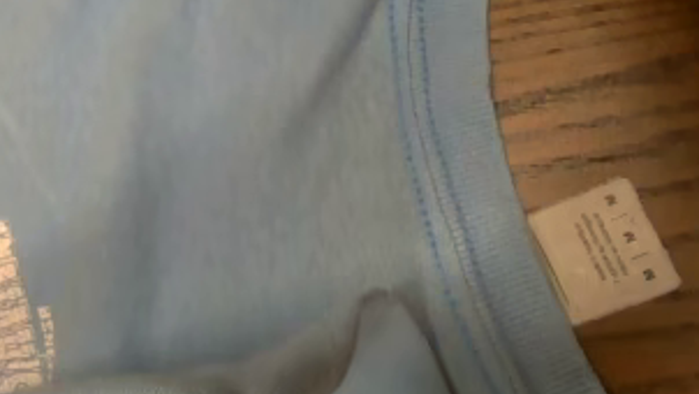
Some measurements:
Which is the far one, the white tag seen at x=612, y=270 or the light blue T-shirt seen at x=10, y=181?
the light blue T-shirt

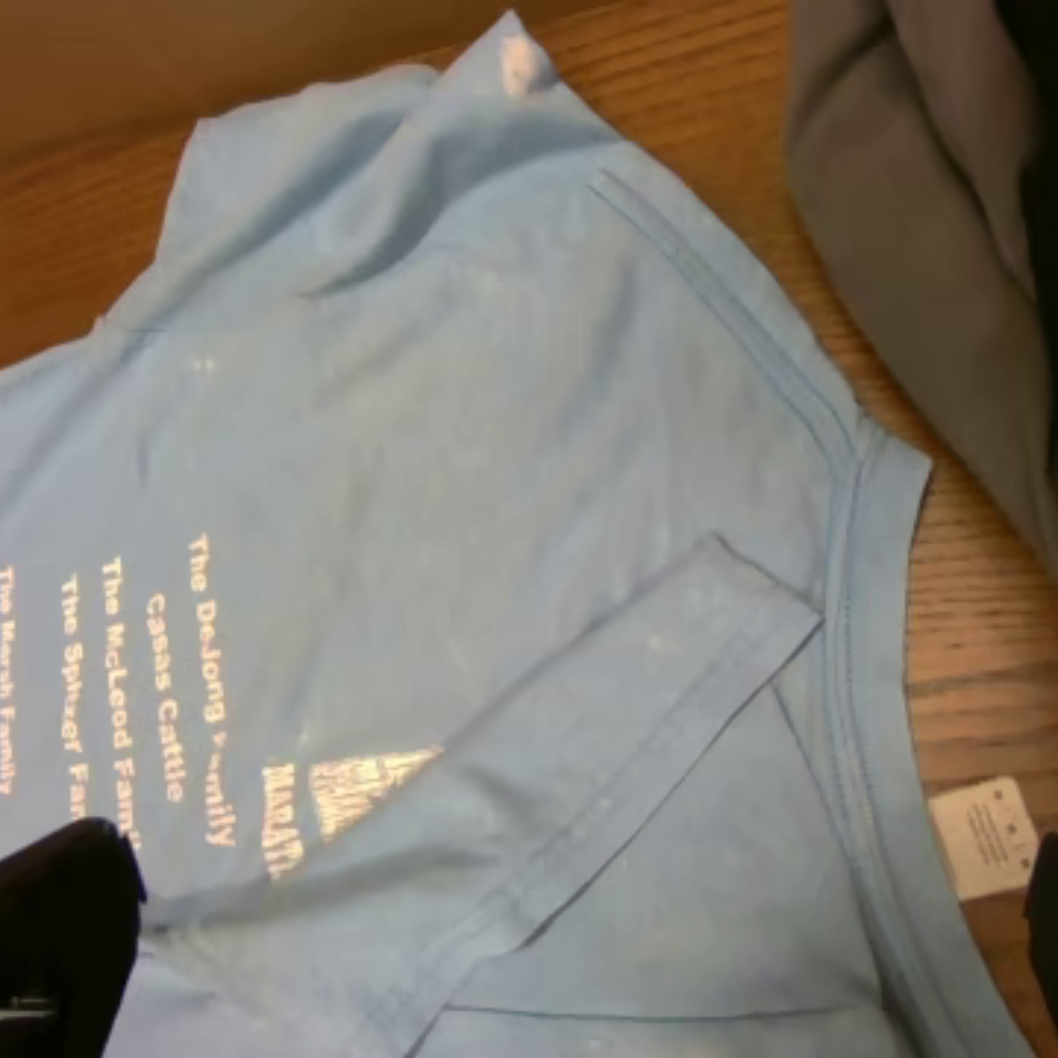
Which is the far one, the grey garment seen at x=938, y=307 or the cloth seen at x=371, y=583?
the cloth

